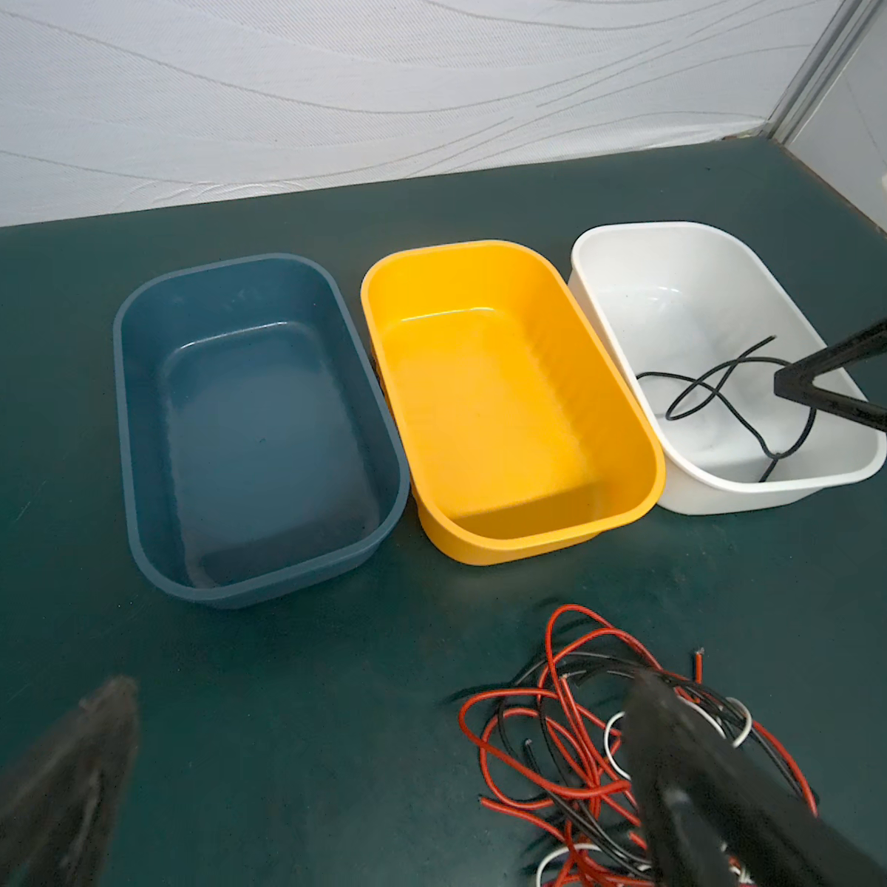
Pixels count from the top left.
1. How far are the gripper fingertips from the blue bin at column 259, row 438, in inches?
Around 12 inches.
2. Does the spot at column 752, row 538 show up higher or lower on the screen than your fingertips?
Higher.
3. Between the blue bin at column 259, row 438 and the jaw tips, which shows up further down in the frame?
The jaw tips.
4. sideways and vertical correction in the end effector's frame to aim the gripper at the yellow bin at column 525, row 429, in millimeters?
118 millimeters right, then 90 millimeters down.
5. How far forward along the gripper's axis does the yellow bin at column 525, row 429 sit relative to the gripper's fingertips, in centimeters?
Around 29 centimeters.
